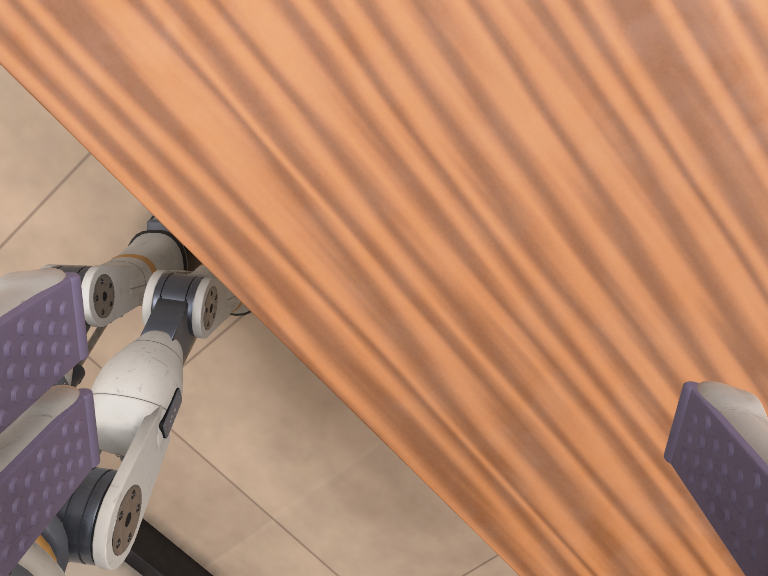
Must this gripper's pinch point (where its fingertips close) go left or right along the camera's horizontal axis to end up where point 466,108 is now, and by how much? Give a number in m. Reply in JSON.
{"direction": "right", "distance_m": 0.052}

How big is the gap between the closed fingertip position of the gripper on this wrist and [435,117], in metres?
0.29

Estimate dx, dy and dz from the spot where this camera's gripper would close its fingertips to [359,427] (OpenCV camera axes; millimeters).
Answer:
(-57, 308, 1359)

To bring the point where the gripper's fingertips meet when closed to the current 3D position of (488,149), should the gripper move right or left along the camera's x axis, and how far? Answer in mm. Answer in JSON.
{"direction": "right", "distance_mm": 67}

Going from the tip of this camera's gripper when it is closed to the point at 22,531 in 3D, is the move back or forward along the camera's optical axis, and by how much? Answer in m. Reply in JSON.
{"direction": "back", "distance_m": 0.021}

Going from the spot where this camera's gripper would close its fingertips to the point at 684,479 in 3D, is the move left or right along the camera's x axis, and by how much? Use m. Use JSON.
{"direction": "right", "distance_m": 0.059}

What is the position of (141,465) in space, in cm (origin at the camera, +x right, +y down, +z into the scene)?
(-28.3, 20.7, 73.5)

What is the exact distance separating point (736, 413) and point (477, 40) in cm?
31.1

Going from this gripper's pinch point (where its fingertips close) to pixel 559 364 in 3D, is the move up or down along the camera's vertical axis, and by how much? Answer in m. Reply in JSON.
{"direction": "down", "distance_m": 0.033}

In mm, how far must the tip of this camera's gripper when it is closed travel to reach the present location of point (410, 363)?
329

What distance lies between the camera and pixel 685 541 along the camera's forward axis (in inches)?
20.02

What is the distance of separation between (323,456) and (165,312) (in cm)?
75.3

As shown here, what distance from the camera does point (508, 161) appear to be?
400 mm

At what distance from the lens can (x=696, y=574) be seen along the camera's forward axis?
0.52m

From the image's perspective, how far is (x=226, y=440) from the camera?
1.52m

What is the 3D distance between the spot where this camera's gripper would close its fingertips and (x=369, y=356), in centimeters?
32.7

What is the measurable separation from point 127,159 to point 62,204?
1.04 metres

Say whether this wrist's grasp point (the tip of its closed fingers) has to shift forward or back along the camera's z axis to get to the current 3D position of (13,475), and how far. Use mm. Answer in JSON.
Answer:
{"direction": "back", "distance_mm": 24}

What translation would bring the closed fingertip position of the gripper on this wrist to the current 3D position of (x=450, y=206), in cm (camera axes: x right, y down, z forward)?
(4.4, -7.5, 28.2)

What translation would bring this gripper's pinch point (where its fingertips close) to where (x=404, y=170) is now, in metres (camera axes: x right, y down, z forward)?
(0.014, -0.098, 0.274)
